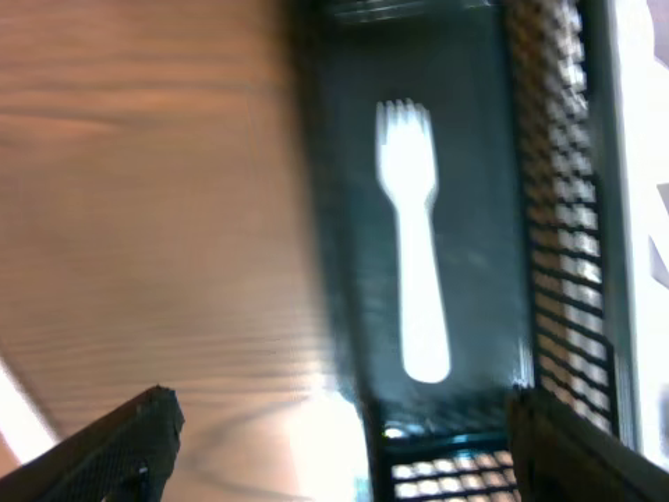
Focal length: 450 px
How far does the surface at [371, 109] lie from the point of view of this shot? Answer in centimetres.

25.9 centimetres.

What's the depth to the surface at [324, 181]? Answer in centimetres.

26.8 centimetres.

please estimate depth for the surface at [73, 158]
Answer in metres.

0.269 metres.

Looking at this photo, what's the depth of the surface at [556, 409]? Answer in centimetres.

8.0 centimetres.

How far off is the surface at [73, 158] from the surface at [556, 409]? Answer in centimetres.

28.5 centimetres.

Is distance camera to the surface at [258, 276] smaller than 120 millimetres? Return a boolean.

False

